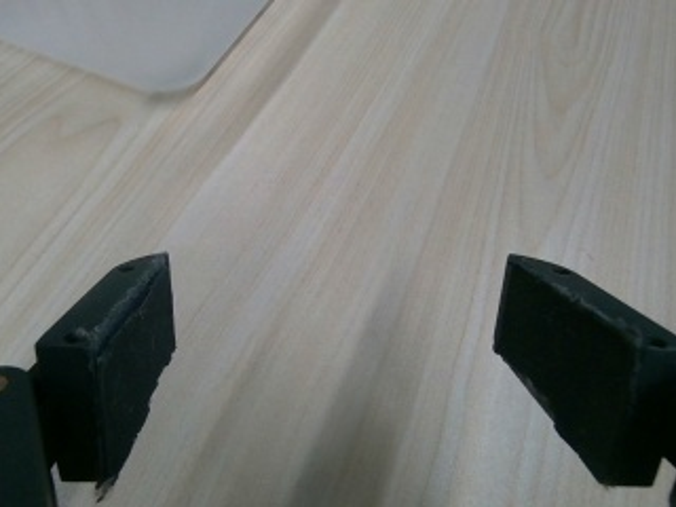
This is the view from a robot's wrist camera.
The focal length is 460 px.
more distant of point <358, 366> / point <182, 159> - Point <182, 159>
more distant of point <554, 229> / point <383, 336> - Point <554, 229>
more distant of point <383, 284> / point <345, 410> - Point <383, 284>
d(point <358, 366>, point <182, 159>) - 0.101 metres
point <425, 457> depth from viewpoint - 0.130 metres
